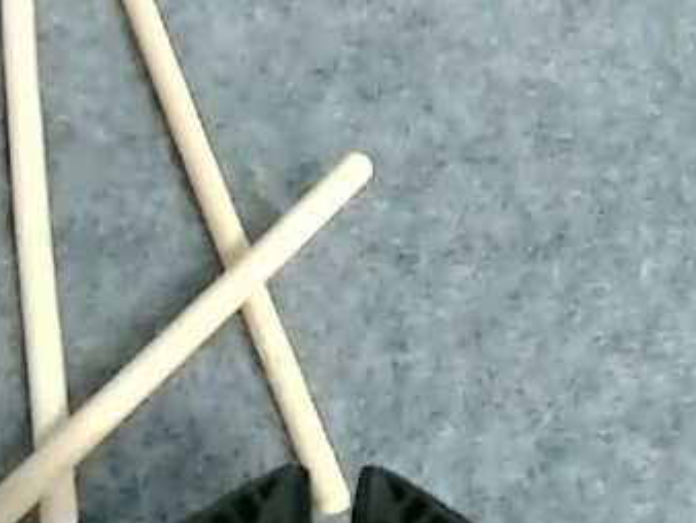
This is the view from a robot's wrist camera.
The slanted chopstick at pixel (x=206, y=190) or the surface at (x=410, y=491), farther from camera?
the slanted chopstick at pixel (x=206, y=190)

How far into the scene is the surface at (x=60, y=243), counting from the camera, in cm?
roughly 16.2 centimetres

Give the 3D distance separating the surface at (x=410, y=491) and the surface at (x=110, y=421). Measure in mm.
roughly 55 millimetres

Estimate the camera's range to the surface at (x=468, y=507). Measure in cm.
roughly 15.3 centimetres

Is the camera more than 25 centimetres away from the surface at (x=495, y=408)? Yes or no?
no

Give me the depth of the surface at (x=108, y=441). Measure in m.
roughly 0.150 metres

